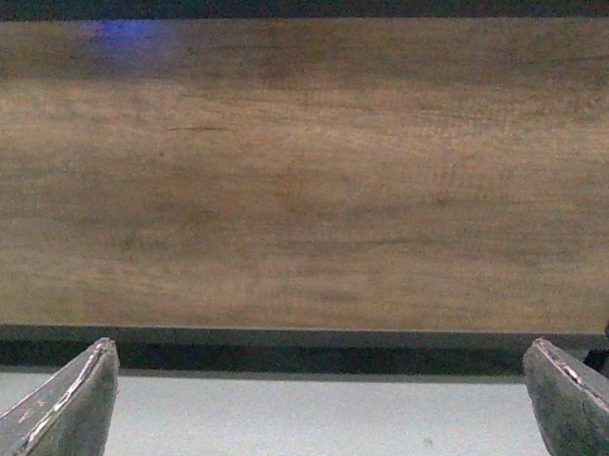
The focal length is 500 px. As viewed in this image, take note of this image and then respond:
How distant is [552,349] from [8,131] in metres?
0.62

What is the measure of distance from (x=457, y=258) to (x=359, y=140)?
208 millimetres

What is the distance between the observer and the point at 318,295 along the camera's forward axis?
0.68 meters

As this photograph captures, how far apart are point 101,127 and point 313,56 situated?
250 millimetres

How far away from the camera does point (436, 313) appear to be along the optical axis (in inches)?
27.58

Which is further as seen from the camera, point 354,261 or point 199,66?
point 354,261

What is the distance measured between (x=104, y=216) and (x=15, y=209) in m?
0.11

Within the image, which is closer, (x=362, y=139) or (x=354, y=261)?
(x=362, y=139)

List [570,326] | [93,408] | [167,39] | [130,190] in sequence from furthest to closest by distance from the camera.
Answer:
[570,326], [130,190], [167,39], [93,408]

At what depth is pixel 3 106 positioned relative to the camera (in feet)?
1.78

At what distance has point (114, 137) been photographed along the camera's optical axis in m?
0.57

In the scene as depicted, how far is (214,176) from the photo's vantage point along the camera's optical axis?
592 millimetres

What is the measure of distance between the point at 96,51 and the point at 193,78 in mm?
104

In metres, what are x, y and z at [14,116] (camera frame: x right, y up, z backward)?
(-0.327, 0.126, -0.550)

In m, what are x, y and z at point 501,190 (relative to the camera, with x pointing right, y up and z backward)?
(0.232, 0.044, -0.607)

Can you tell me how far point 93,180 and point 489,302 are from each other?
538mm

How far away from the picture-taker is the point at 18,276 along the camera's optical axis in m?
0.66

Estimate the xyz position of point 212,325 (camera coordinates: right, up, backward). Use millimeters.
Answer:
(-132, -140, -709)

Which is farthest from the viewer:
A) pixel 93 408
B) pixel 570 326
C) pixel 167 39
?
pixel 570 326

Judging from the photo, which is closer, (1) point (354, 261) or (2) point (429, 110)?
(2) point (429, 110)

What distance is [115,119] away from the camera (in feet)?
1.82

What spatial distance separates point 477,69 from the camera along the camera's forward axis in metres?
0.54

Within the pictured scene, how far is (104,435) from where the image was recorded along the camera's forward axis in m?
0.09
